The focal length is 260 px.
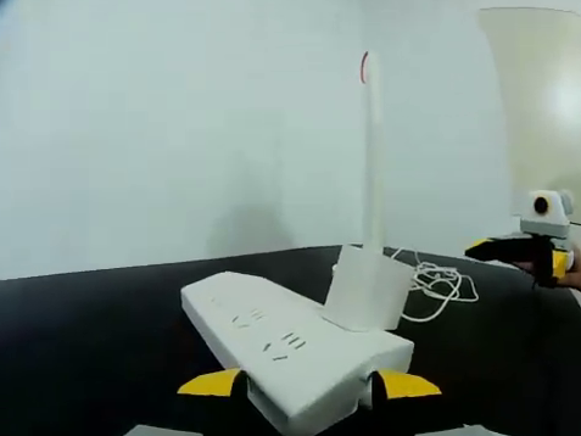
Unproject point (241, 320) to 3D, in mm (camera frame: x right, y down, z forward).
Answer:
(-35, 71, 169)

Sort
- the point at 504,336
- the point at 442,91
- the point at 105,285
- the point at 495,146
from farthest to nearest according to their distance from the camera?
1. the point at 442,91
2. the point at 495,146
3. the point at 105,285
4. the point at 504,336

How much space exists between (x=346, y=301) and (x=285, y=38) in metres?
0.788

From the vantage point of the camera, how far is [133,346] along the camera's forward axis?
0.163 meters

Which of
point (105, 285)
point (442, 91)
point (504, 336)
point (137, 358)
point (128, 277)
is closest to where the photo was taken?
point (137, 358)

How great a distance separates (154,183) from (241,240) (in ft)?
0.831

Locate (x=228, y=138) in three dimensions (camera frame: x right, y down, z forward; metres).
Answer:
(-0.148, -0.192, 0.582)

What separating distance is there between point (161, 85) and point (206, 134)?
16.7 cm

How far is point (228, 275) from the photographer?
0.879 feet

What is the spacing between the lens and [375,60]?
1.409ft

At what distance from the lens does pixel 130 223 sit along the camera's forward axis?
1.513 feet

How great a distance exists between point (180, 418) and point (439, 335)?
230 mm

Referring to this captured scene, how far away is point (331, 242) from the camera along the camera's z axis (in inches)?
31.45

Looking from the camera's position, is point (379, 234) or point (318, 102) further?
point (318, 102)

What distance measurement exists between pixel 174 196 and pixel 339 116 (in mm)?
565

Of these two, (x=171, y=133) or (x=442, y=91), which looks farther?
(x=442, y=91)

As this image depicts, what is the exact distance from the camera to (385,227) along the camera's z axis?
0.814m

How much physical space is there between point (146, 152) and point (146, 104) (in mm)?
113

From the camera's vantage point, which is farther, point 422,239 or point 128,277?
point 422,239

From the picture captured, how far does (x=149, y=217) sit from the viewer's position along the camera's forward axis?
1.593 feet

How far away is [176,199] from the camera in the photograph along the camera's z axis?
51.9 centimetres

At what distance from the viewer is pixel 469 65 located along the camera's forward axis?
548 mm

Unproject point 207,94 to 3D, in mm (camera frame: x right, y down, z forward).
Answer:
(-198, -297, 540)
